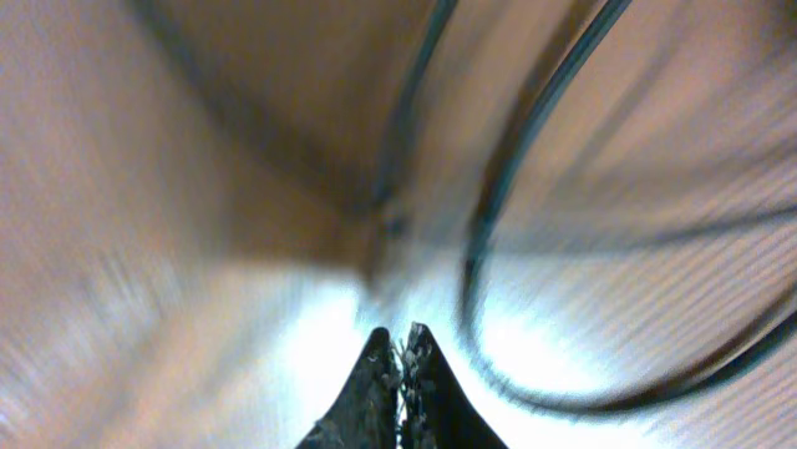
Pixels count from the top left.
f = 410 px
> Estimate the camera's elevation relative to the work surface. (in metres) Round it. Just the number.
0.11
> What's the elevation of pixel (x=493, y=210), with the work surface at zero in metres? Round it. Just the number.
0.00
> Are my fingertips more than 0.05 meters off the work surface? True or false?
false
